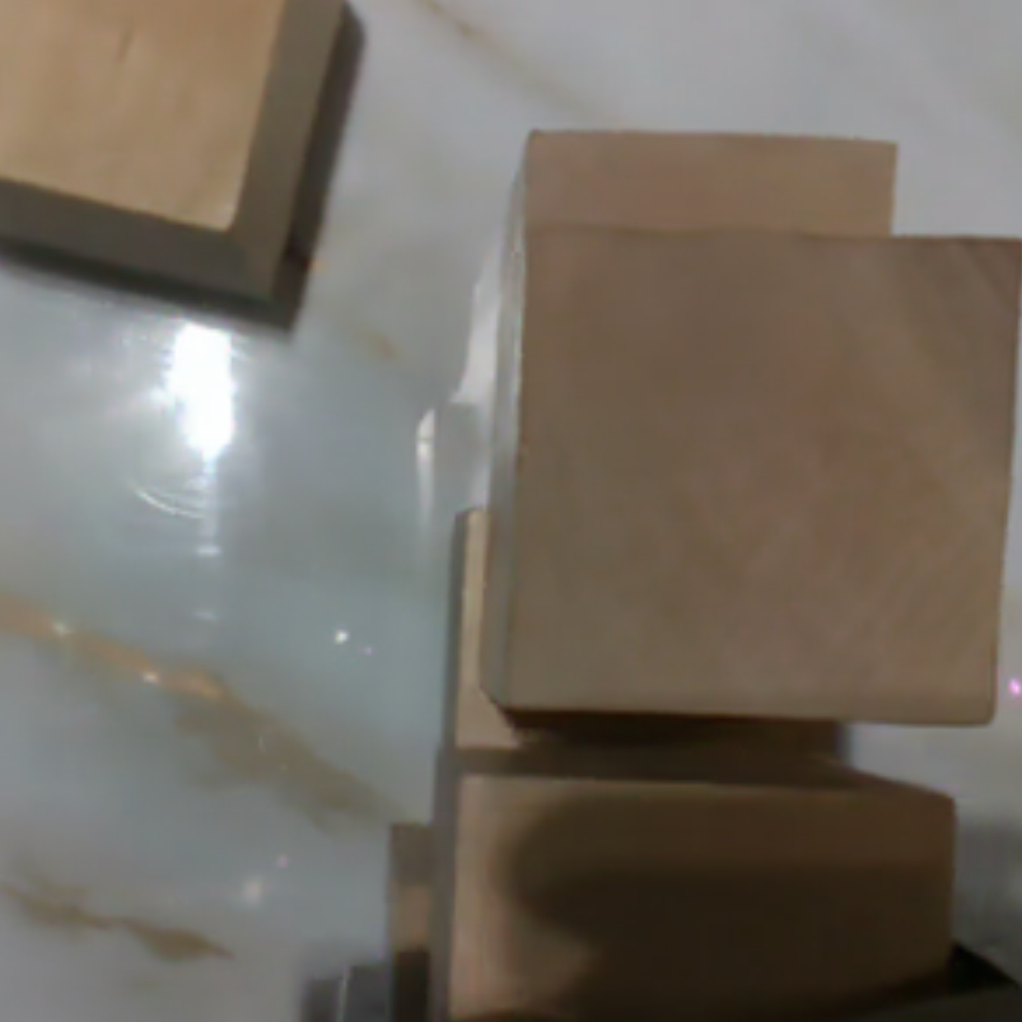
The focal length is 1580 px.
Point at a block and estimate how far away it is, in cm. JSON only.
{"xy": [757, 386], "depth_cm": 18.7}
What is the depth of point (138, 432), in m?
0.305
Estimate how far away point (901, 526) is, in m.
0.188
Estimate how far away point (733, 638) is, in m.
0.187
